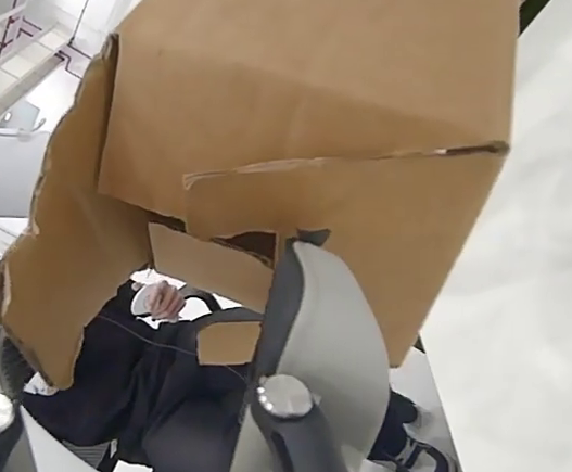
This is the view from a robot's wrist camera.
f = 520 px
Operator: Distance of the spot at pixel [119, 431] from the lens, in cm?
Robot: The spot at pixel [119, 431] has a depth from the camera of 101.8 centimetres.
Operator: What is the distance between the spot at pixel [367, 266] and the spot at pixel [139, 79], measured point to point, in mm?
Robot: In the real scene, the spot at pixel [367, 266] and the spot at pixel [139, 79] are separated by 69 millimetres, point to point.
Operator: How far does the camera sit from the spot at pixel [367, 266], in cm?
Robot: In this image, the depth of the spot at pixel [367, 266] is roughly 13.0 centimetres.
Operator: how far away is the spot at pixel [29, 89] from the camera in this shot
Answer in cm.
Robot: The estimated depth of the spot at pixel [29, 89] from the camera is 589.9 centimetres.
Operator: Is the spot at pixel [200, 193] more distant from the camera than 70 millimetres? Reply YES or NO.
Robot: YES
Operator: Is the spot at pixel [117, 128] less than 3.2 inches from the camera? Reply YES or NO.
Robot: NO
